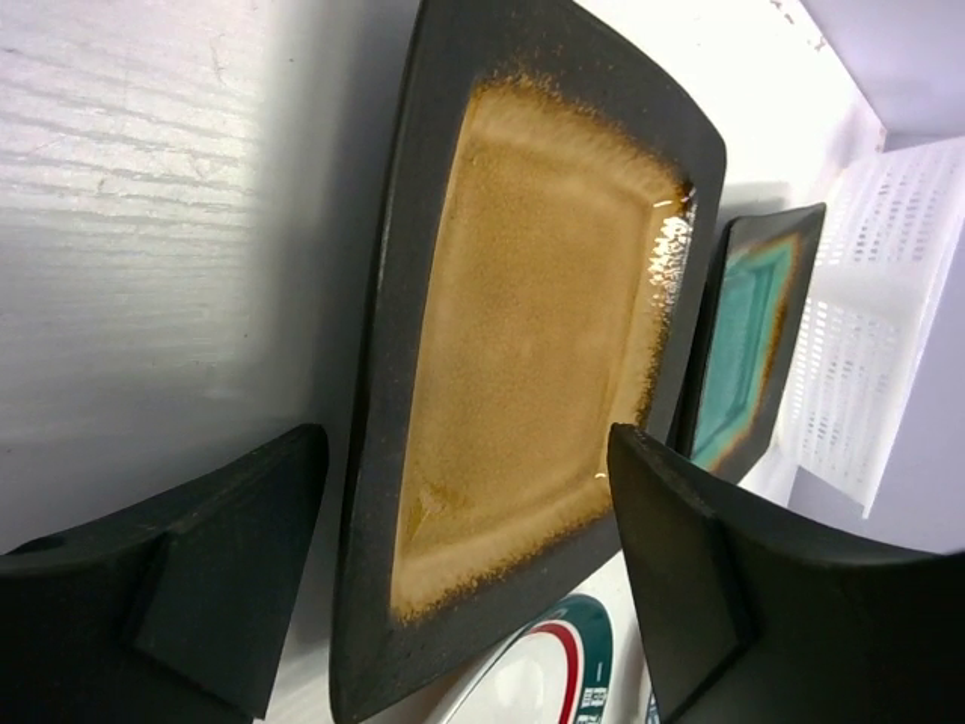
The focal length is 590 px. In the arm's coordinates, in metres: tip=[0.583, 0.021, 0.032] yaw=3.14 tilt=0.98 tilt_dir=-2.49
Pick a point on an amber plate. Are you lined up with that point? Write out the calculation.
Amber plate: at (468, 438)
Where the gripper would land, going straight down: (415, 416)
Offset right in the picture ≈ 0.022 m
Offset up in the picture ≈ -0.016 m
Picture right, in the arm's axes = (cos(yaw), sin(yaw)) = (cos(3.14), sin(3.14)) = (-1.000, 0.002)
Picture up, in the arm's axes = (-sin(yaw), cos(yaw)) = (-0.002, -1.000)
Move = offset right * picture right + offset up * picture up = 0.022 * (-1.000, 0.002) + (-0.016) * (-0.002, -1.000) = (-0.022, 0.016) m
Target = tip + move = (0.583, 0.021) + (-0.022, 0.016) = (0.561, 0.037) m
Length of the move = sqrt((-0.022)^2 + 0.016^2) = 0.027 m
Lined up (within 0.02 m)? 0.027 >= 0.02, so no
